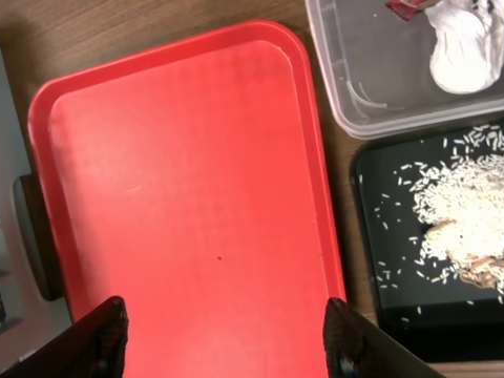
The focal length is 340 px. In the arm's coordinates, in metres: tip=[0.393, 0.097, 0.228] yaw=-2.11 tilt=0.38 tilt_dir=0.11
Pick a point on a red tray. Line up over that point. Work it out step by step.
Red tray: pixel (175, 132)
Spot straight below the gripper: (285, 195)
Offset right in the picture ≈ -0.110 m
Offset up in the picture ≈ 0.059 m
Picture right, in the arm's axes = (cos(yaw), sin(yaw)) = (cos(-2.11), sin(-2.11)) = (-0.513, -0.858)
Picture up, in the arm's axes = (-sin(yaw), cos(yaw)) = (0.858, -0.513)
Move = offset right × picture right + offset up × picture up = -0.110 × (-0.513, -0.858) + 0.059 × (0.858, -0.513) = (0.107, 0.064) m
New position = tip + move = (0.393, 0.097) + (0.107, 0.064) = (0.500, 0.161) m
Length of the move = √(0.107² + 0.064²) = 0.125 m
Lined up before moving (within 0.02 m)? 0.125 ≥ 0.02, so no
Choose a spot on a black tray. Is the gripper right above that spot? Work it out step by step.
Black tray: pixel (460, 331)
Spot straight below the gripper: (285, 195)
Offset right in the picture ≈ 0.154 m
Offset up in the picture ≈ -0.112 m
Picture right, in the arm's axes = (cos(yaw), sin(yaw)) = (cos(-2.11), sin(-2.11)) = (-0.513, -0.858)
Picture up, in the arm's axes = (-sin(yaw), cos(yaw)) = (0.858, -0.513)
Move = offset right × picture right + offset up × picture up = 0.154 × (-0.513, -0.858) + (-0.112) × (0.858, -0.513) = (-0.175, -0.075) m
New position = tip + move = (0.393, 0.097) + (-0.175, -0.075) = (0.218, 0.022) m
Length of the move = √((-0.175)² + (-0.075)²) = 0.190 m
Lined up (within 0.02 m)? 0.190 ≥ 0.02, so no
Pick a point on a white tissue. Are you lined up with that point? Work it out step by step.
White tissue: pixel (474, 29)
Spot straight below the gripper: (285, 195)
Offset right in the picture ≈ 0.128 m
Offset up in the picture ≈ 0.127 m
Picture right, in the arm's axes = (cos(yaw), sin(yaw)) = (cos(-2.11), sin(-2.11)) = (-0.513, -0.858)
Picture up, in the arm's axes = (-sin(yaw), cos(yaw)) = (0.858, -0.513)
Move = offset right × picture right + offset up × picture up = 0.128 × (-0.513, -0.858) + 0.127 × (0.858, -0.513) = (0.043, -0.175) m
New position = tip + move = (0.393, 0.097) + (0.043, -0.175) = (0.436, -0.078) m
Length of the move = √(0.043² + (-0.175)²) = 0.180 m
Lined up (within 0.02 m)? 0.180 ≥ 0.02, so no
